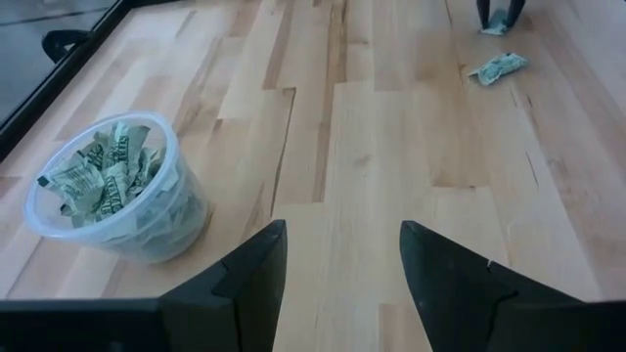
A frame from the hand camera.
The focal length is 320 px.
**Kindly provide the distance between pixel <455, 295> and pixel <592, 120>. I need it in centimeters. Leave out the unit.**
28.6

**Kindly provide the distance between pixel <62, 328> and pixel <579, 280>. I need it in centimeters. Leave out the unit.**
25.6

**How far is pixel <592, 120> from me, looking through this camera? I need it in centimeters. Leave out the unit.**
26.2

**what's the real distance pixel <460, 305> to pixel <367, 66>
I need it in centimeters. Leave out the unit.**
33.0

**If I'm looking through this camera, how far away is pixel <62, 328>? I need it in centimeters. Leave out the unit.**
3.5

